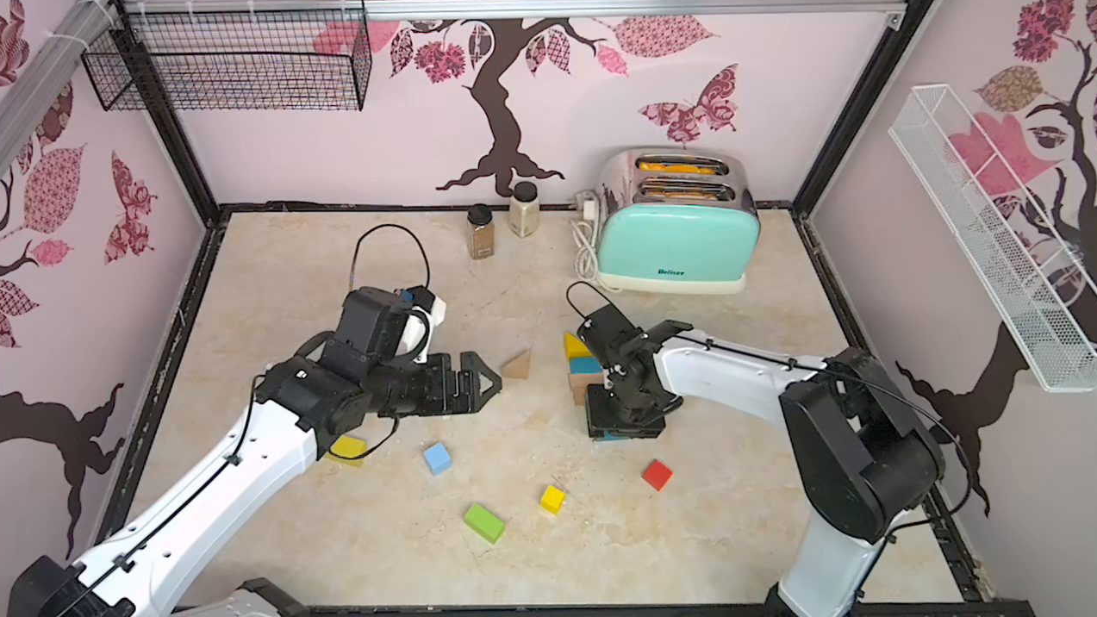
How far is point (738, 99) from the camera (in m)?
1.11
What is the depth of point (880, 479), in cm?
48.7
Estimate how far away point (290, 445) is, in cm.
50.9
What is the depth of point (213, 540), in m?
0.46
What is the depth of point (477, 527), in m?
0.84
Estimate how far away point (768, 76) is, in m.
1.07
